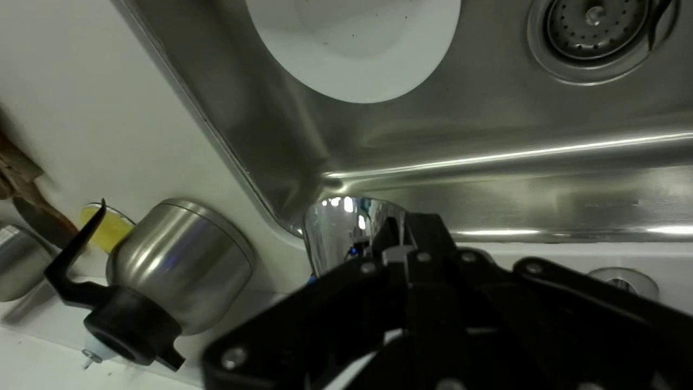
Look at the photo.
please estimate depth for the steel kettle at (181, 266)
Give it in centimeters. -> 47.1 centimeters
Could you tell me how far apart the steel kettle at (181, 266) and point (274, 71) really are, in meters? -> 0.259 meters
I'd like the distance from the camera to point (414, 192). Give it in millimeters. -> 471 millimeters
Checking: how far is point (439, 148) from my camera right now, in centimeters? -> 48.5 centimeters
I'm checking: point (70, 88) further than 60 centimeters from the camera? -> No
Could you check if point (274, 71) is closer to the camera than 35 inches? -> Yes
